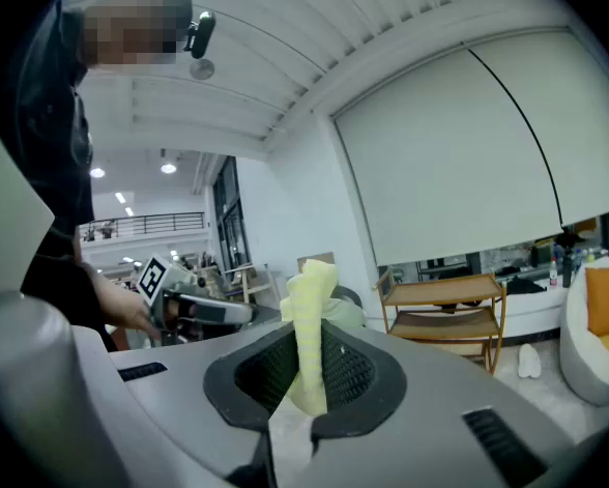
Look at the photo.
For this image, determine the depth of the yellow cloth located at (309, 318).
(a) 0.09 m
(b) 0.05 m
a
How much more distant from the viewpoint is point (277, 183) than point (367, 130)?
(a) 1.40 m
(b) 0.88 m
(c) 2.24 m
(d) 3.56 m
b
which is nearer, point (213, 128) or point (310, 363)
(a) point (310, 363)
(b) point (213, 128)
a
what depth is point (384, 232) at
(a) 5.88 m
(b) 2.88 m
(c) 1.41 m
c
